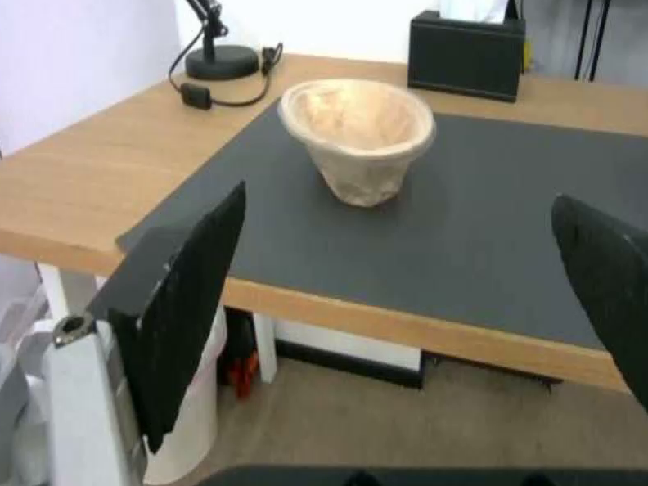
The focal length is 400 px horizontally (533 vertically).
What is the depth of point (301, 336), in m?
1.323
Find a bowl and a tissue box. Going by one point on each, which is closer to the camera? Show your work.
Bowl: pixel (363, 130), depth ≈ 49.4 cm
Tissue box: pixel (456, 56), depth ≈ 69.9 cm
Depths: 49.4 < 69.9
Answer: bowl
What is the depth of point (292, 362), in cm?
133.9
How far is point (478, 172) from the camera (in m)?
0.492
